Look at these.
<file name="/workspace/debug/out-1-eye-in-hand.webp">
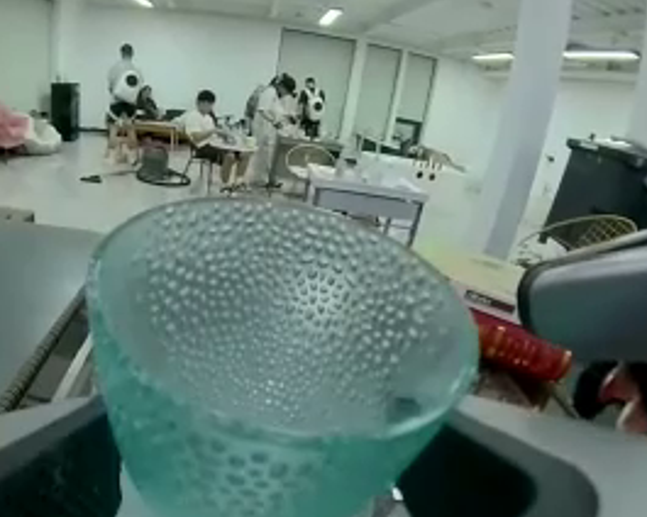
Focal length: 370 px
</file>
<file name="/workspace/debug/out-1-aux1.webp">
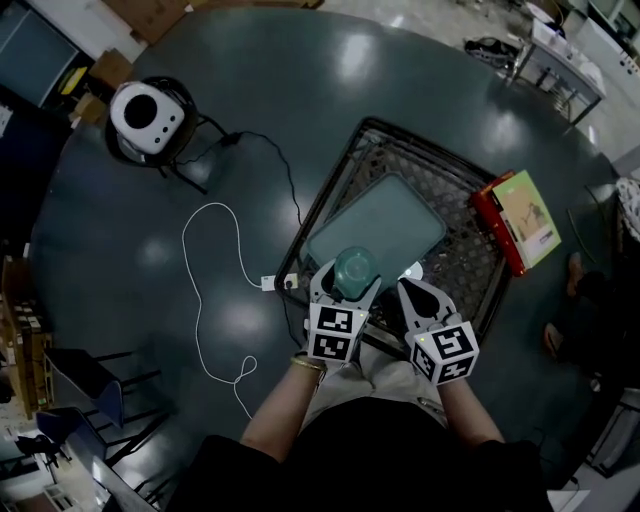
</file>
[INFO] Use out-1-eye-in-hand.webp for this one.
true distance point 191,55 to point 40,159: 299cm
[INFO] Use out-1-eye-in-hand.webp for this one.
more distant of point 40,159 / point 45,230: Point 40,159
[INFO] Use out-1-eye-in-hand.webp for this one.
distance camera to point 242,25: 516cm
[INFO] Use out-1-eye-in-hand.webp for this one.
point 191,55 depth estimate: 524cm
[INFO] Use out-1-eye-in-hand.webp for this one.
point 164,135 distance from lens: 555cm
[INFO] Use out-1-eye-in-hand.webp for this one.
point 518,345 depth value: 47cm
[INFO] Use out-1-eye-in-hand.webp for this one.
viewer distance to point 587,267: 10cm
